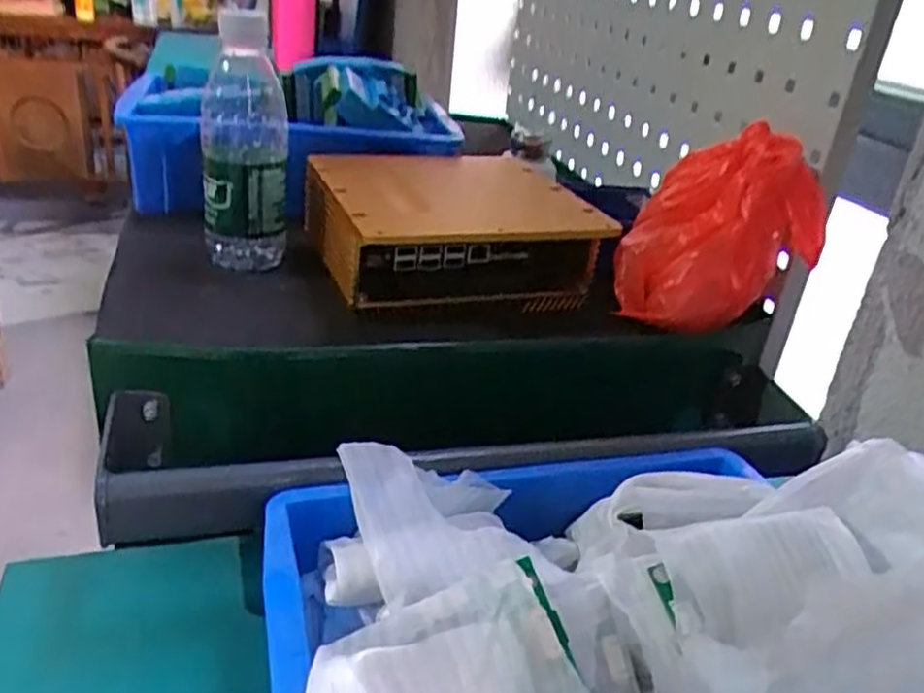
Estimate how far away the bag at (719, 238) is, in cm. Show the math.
Endpoints: (619, 309), (818, 175)
True size ≈ 16.5 cm
Size in pixels = √((818 - 619)² + (309 - 175)²) = 240 px
Focal length ≈ 780 px
Depth = focal length · true size / size in pixels = 780 · 16.5 / 240 = 53.6 cm
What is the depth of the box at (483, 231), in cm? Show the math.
Endpoints: (305, 228), (623, 230)
True size ≈ 24.4 cm
Size in pixels = √((623 - 305)² + (230 - 228)²) = 318 px
Depth = focal length · true size / size in pixels = 780 · 24.4 / 318 = 59.8 cm
